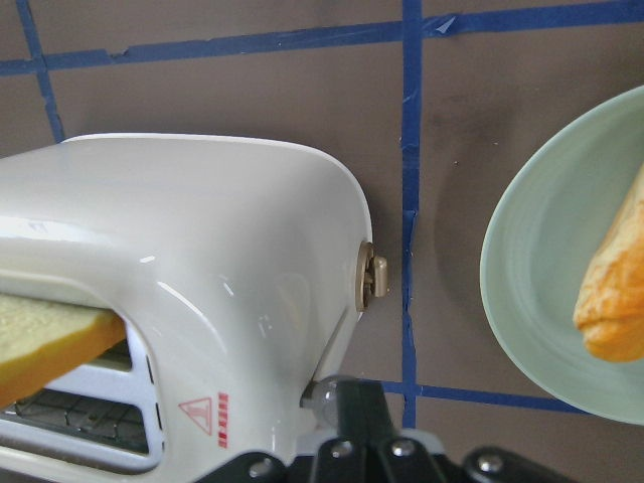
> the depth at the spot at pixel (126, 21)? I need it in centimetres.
Looks like 28.3 cm.
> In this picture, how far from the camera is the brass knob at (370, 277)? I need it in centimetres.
I'd estimate 25.6 cm.
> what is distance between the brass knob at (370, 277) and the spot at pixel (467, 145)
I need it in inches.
About 3.6 in.
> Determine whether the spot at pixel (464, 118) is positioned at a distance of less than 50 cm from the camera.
yes
